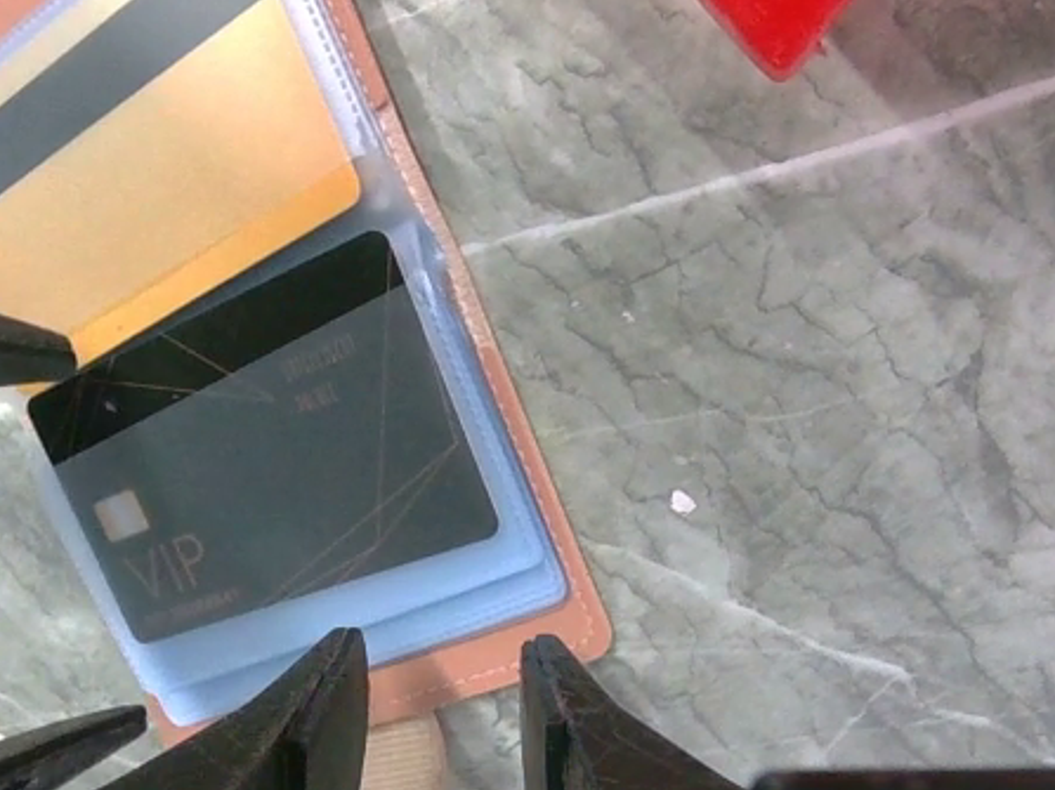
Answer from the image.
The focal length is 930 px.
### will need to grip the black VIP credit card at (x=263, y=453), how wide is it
54 millimetres

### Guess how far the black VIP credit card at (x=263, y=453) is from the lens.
168 millimetres

